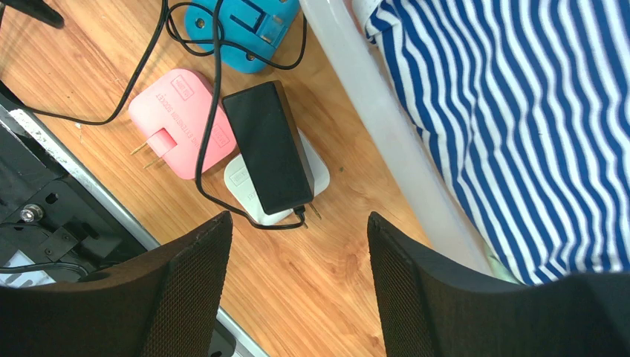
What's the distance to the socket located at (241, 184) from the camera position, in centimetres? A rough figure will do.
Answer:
I'd say 22 cm.
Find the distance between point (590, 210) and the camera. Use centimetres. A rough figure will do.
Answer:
Around 20 cm.
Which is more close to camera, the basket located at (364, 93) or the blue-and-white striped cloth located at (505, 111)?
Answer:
The basket.
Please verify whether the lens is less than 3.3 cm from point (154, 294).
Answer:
no
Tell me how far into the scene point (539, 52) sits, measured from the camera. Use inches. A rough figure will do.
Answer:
Close to 7 in.
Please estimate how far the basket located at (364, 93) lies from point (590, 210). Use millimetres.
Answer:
I'd say 187 mm.
